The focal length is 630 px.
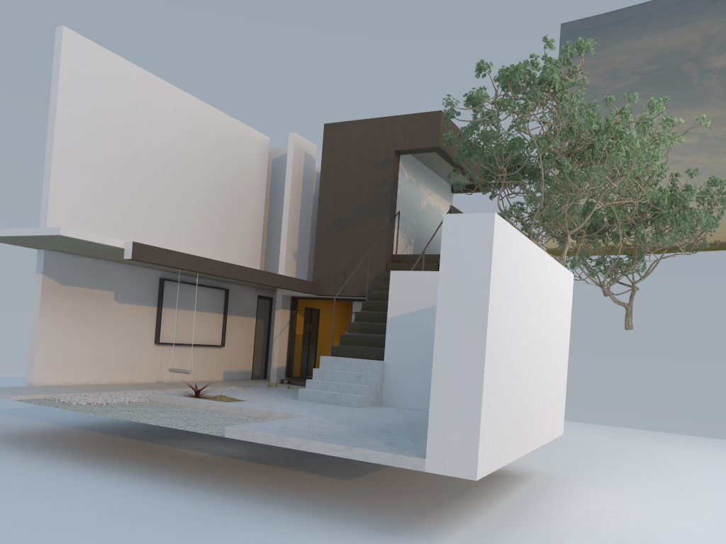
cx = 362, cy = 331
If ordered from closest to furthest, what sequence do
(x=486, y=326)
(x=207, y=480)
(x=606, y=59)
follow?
1. (x=486, y=326)
2. (x=207, y=480)
3. (x=606, y=59)

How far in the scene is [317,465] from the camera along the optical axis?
883 centimetres

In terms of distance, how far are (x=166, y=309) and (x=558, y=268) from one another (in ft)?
25.1

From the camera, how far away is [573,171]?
33.6ft

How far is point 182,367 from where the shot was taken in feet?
42.1

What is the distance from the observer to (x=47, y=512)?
227 inches

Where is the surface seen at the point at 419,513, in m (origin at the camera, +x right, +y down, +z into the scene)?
(0.60, 1.94, 6.65)

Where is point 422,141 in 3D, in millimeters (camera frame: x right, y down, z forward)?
(1206, -3825, 12604)

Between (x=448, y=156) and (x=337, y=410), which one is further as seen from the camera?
(x=448, y=156)

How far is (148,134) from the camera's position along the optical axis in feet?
38.4

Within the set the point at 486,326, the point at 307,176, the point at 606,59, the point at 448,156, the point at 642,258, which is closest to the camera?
the point at 486,326

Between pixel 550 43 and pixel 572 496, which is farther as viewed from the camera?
pixel 550 43

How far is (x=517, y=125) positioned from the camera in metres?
10.3

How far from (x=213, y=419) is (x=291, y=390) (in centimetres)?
394

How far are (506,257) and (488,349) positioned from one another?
0.96 m

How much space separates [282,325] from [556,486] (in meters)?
7.77

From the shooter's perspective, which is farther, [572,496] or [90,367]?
[90,367]

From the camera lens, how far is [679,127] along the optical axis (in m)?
20.9

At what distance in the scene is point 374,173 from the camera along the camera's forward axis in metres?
13.1

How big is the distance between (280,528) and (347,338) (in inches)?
224

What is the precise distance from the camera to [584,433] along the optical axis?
14.8m

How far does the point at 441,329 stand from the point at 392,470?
372 cm

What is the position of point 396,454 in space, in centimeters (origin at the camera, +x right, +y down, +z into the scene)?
(31, 115, 583)
